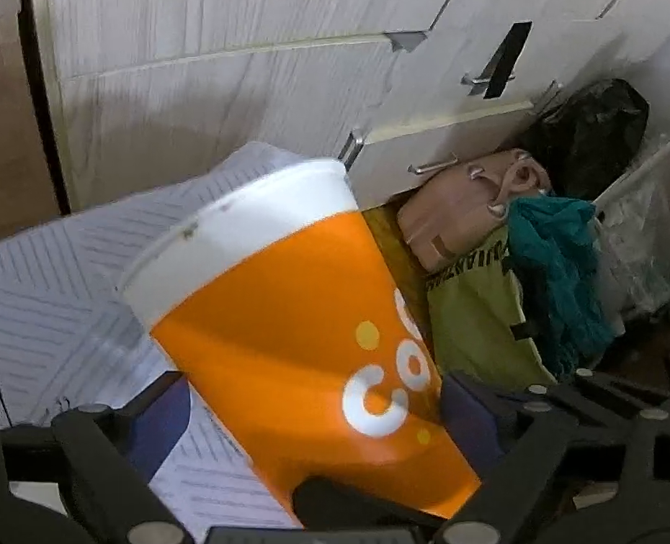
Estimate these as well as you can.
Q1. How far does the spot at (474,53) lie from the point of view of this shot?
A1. 24.9 inches

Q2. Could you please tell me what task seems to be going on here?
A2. The gripper seems to be picking up or holding a paper cup.

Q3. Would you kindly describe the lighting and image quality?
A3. The indoor lighting is uneven, with a darker area on the right, and the image is slightly soft.

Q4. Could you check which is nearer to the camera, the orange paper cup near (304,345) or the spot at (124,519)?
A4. The spot at (124,519)

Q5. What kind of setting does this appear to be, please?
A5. A cluttered indoor room with drawers

